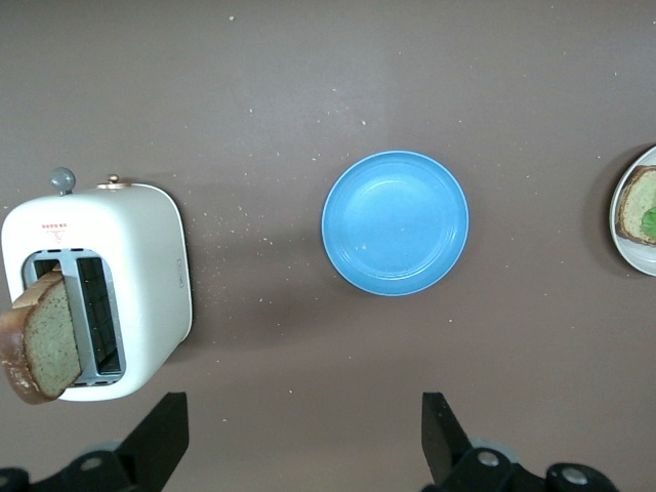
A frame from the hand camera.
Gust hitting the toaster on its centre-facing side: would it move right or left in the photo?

Left.

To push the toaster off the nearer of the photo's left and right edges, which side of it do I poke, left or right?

Right.

